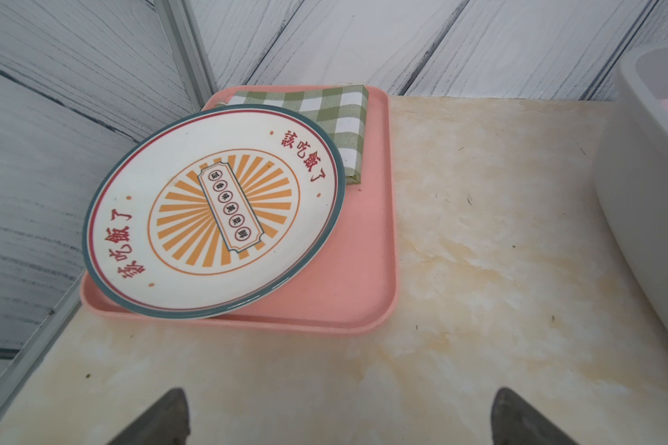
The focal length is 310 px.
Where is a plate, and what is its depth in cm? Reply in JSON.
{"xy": [215, 210], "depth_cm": 24.9}
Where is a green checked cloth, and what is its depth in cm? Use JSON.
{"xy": [336, 108], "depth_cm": 33.3}
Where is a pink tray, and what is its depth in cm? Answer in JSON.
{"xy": [339, 297], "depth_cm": 20.7}
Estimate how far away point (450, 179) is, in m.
0.280
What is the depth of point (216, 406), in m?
0.169
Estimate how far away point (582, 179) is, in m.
0.275
